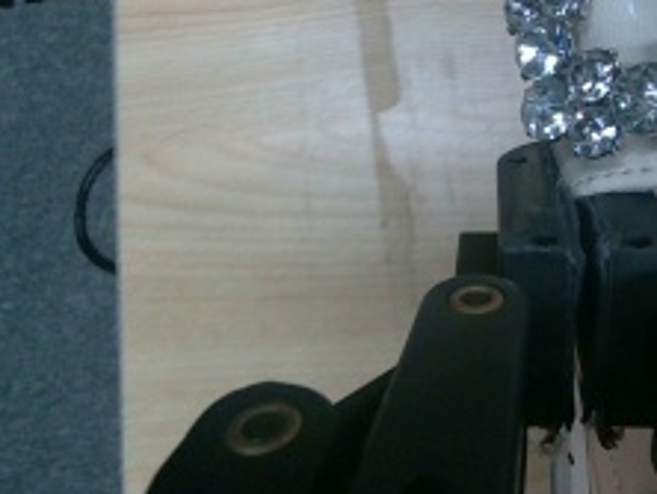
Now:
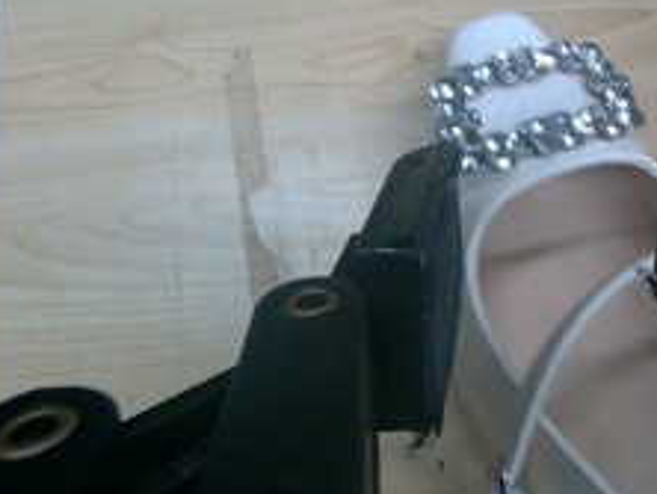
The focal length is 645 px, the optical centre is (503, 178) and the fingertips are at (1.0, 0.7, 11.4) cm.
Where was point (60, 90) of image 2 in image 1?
out of view
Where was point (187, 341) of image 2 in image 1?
[320, 275]
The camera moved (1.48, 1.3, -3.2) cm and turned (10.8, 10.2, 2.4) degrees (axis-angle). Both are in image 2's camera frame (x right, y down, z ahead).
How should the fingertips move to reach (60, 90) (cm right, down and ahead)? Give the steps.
Same point in image 1: out of view, so can't triangulate
Estimated depth: about 21.5 cm
Right of the camera = (x - centre x) * depth / focal length = (60 - 503) * 21.5 / 645 = -14.8 cm
Down from the camera = (y - centre y) * depth / focal length = (90 - 178) * 21.5 / 645 = -2.9 cm
Offset = (right, down, depth) - fingertips = (-14.8, -2.9, 21.5) - (1.0, 0.7, 11.4) = (-15.8, -3.6, 10.1) cm
Between the fingers? no
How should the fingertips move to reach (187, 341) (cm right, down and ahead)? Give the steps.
Same point in image 1: (320, 275)
Lens distortion: small
Without the rotation = (320, 275) rotated by (-10.8, -10.2, -2.4) degrees = (182, 428)
Shift in y = 428 - 341 = 87 px
Pixels from centre = 428 - 178 = 250 px
Depth = (focal length * move down - pixels from centre * move ahead) / shift = (645 * 1.3 - 250 * (-3.2)) / 87 = (838.5 - (-800)) / 87 = 1638.5 / 87 = 18.8 cm
Right of the camera = (x - centre x) * depth / focal length = (187 - 503) * 18.8 / 645 = -9.2 cm
Down from the camera = (y - centre y) * depth / focal length = (341 - 178) * 18.8 / 645 = 4.8 cm
Offset = (right, down, depth) - fingertips = (-9.2, 4.8, 18.8) - (1.0, 0.7, 11.4) = (-10.2, 4.1, 7.4) cm
Between the fingers? no
